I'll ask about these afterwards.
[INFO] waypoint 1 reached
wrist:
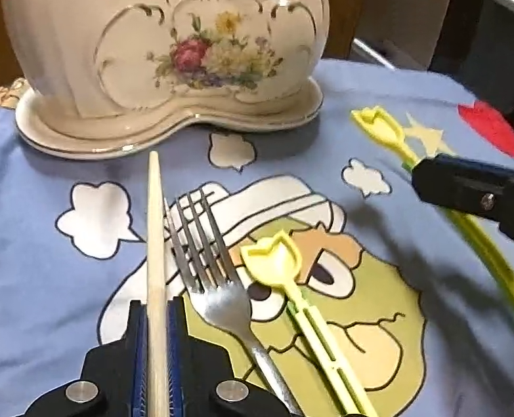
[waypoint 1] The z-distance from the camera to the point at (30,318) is 137 mm.
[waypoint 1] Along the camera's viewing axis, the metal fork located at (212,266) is 175 mm out.
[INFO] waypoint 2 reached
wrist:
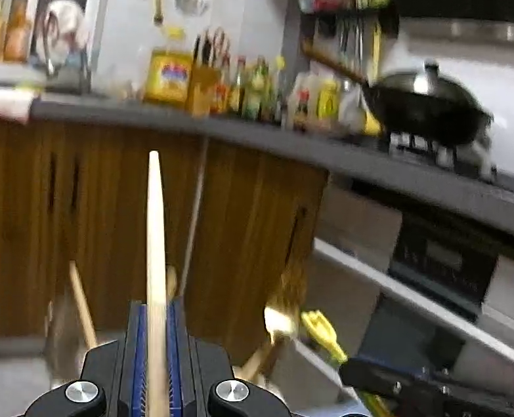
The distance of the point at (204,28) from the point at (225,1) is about 151 mm.
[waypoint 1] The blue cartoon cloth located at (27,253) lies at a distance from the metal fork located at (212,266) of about 83 mm.
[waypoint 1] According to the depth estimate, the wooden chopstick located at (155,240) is 139 mm from the camera.
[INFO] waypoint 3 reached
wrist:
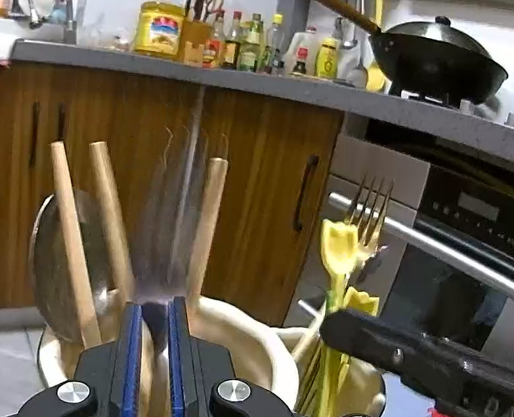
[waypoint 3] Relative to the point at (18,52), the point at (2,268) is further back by 164 mm.
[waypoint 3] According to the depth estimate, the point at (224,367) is 92 mm from the camera.
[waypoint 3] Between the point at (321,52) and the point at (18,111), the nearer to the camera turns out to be the point at (18,111).
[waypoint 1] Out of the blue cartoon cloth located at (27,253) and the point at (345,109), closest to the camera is the blue cartoon cloth located at (27,253).
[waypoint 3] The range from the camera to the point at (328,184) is 754 mm.
